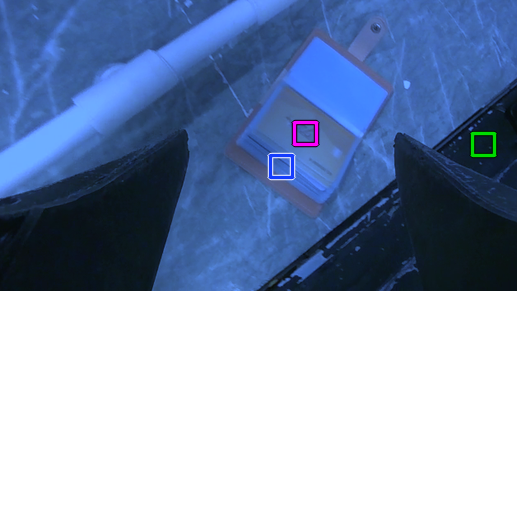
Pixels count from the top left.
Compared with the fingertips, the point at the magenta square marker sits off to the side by 0.6 cm to the right.
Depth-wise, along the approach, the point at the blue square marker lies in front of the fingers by 6.9 cm.
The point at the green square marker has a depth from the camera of 40.6 cm.
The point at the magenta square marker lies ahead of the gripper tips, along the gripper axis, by 9.9 cm.
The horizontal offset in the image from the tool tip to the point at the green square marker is 21.1 cm to the right.
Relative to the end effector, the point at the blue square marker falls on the left.
